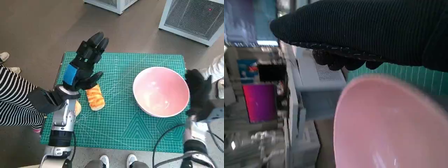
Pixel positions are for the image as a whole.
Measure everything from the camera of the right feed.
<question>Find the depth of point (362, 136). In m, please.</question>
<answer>0.170 metres</answer>
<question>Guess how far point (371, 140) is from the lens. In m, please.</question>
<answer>0.167 metres</answer>
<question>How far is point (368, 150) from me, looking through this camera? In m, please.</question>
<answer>0.171 metres</answer>
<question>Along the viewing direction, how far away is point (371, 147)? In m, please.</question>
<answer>0.169 metres</answer>
